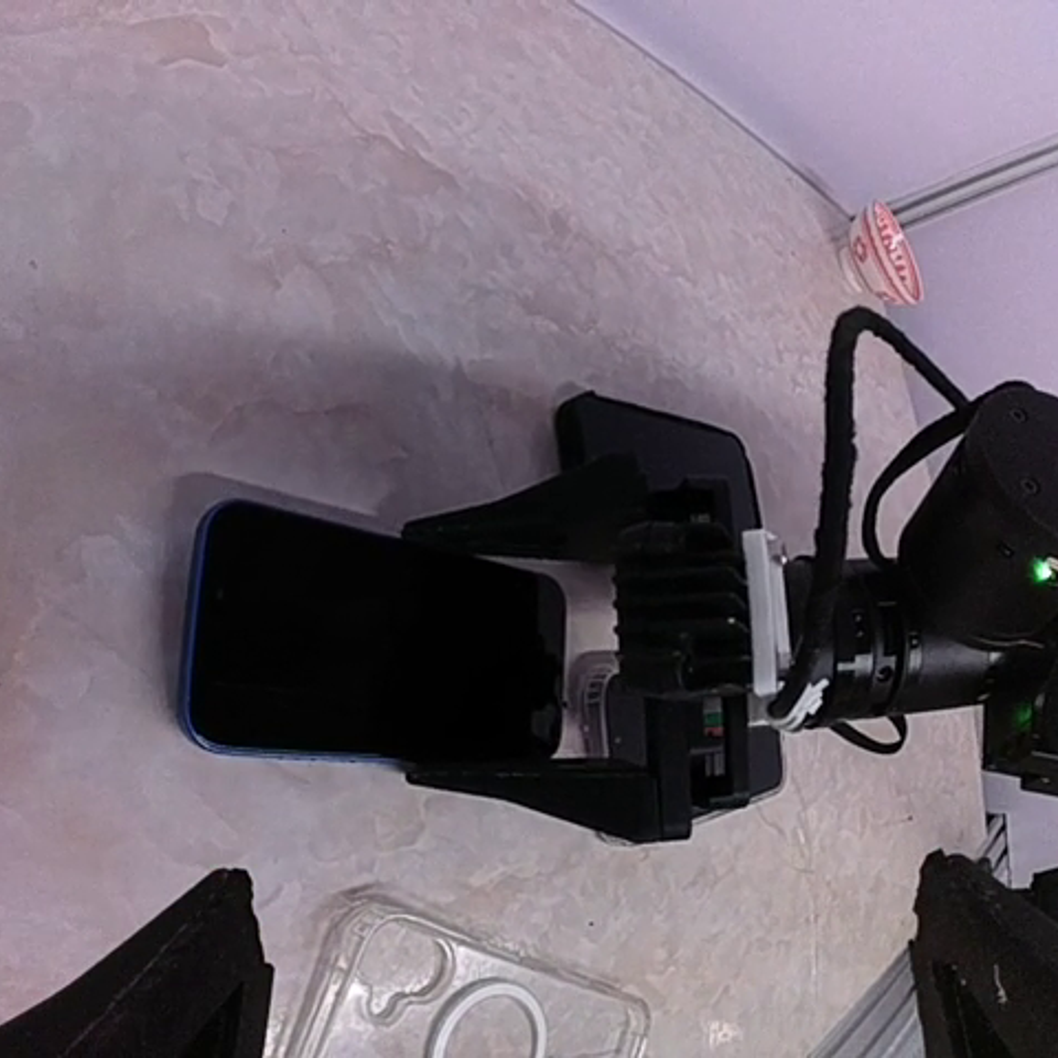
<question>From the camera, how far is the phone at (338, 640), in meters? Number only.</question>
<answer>0.225</answer>
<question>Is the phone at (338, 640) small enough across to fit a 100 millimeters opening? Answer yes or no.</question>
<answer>yes</answer>
